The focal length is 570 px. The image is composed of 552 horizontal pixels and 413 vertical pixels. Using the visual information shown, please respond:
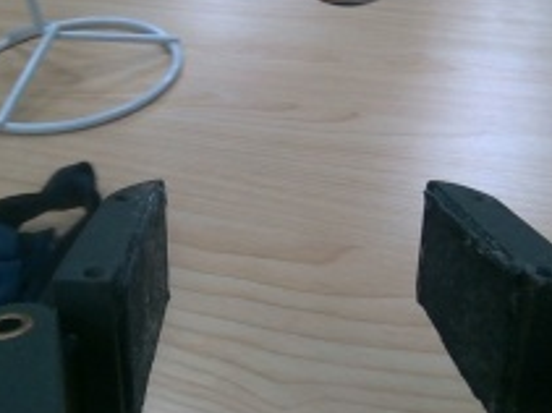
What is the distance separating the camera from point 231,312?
207 millimetres

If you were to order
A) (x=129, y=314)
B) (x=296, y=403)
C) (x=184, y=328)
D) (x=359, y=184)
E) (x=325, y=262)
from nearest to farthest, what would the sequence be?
(x=129, y=314) → (x=296, y=403) → (x=184, y=328) → (x=325, y=262) → (x=359, y=184)

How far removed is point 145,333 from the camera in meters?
0.08

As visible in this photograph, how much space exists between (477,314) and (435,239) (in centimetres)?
1.7

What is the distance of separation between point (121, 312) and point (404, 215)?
186mm

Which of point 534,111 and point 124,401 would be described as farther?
point 534,111

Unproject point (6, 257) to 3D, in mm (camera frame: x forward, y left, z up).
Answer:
(204, 99, -19)

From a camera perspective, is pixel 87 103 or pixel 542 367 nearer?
pixel 542 367

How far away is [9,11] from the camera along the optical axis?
41.5 cm

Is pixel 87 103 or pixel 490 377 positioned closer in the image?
pixel 490 377

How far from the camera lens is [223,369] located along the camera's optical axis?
0.19 meters

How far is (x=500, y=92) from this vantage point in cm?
31.2

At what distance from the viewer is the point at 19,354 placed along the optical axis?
6.2 centimetres

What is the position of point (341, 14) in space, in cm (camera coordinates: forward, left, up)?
(39.4, -4.5, 13.3)

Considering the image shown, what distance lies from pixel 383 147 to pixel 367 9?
0.16 m

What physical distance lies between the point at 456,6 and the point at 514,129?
150mm

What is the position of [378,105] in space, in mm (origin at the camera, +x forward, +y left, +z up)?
(306, -54, 54)

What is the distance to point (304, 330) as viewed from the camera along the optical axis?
0.658ft

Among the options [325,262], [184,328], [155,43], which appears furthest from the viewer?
[155,43]

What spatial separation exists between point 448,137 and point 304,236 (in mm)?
100

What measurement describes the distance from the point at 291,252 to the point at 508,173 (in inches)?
4.31

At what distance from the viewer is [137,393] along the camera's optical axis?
3.07 inches

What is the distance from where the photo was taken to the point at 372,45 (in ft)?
1.17
